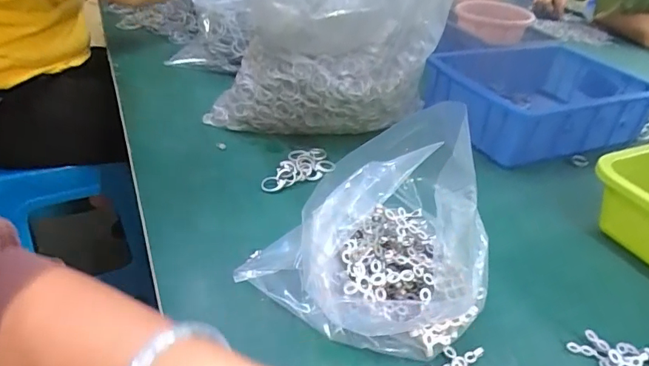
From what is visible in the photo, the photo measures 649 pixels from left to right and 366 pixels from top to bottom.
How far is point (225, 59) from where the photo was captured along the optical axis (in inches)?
29.06

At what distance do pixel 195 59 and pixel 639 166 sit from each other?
2.085 ft

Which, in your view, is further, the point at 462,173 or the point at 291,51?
the point at 291,51

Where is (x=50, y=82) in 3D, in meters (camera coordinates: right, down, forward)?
(-0.485, -0.178, 0.838)

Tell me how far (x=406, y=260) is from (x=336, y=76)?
25.0cm

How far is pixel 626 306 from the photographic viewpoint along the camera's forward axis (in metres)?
0.412

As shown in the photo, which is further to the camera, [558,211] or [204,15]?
[204,15]

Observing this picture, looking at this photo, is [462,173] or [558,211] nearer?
[462,173]

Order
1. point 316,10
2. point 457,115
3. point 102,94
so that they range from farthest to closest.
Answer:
point 102,94, point 316,10, point 457,115

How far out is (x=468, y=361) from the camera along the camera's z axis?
1.110 feet

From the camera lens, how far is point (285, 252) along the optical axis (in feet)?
1.288

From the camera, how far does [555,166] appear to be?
610 mm

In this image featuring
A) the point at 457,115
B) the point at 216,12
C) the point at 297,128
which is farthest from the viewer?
the point at 216,12

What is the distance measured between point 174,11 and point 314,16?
43.0cm

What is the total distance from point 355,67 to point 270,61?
0.101m

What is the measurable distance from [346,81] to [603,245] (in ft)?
1.064

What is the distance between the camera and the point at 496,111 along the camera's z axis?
0.584 meters

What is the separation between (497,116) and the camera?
585mm

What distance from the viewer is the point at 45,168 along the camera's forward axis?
0.910 m

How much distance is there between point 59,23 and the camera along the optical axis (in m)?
0.770

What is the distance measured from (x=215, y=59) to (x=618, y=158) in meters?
0.586

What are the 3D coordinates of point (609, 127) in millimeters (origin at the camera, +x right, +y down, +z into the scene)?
(395, -77, 638)

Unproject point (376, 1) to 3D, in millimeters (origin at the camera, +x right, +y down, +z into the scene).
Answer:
(58, -200, 518)
